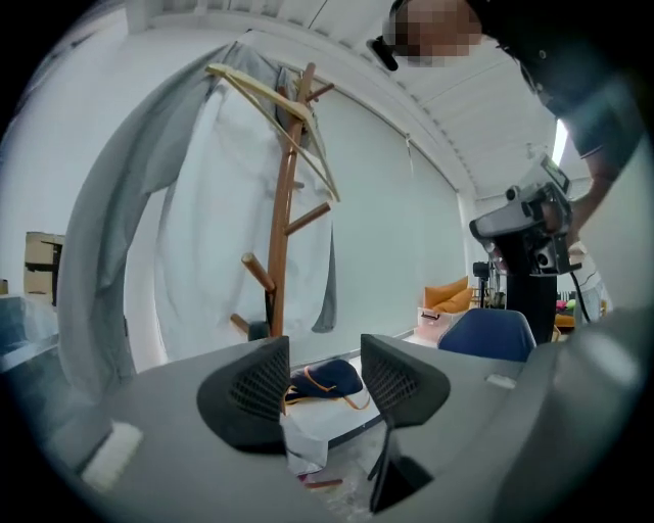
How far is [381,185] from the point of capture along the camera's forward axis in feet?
3.62

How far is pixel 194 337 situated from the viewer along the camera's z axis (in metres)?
0.18

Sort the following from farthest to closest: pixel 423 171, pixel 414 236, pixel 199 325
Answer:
pixel 423 171 → pixel 414 236 → pixel 199 325

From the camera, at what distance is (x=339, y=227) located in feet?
2.81

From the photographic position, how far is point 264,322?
0.23 m

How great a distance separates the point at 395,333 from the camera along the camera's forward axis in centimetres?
108.6

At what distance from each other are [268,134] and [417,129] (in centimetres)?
212.0

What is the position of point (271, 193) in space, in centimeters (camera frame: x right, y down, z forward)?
(-12.1, -14.5, 30.5)

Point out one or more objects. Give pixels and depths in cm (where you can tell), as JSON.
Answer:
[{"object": "blue chair", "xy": [489, 332]}, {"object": "navy bag", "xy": [325, 381], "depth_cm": 60.0}]

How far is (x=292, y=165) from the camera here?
28.5 cm

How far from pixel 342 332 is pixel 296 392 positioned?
1.297ft

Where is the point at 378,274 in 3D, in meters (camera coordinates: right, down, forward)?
(0.342, 0.091, 1.002)

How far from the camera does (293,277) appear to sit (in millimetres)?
347

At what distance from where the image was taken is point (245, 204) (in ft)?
0.85

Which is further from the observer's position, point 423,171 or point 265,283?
point 423,171

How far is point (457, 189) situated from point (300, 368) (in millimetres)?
3916

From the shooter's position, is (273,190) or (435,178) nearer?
(273,190)

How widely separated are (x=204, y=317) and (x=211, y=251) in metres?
0.11
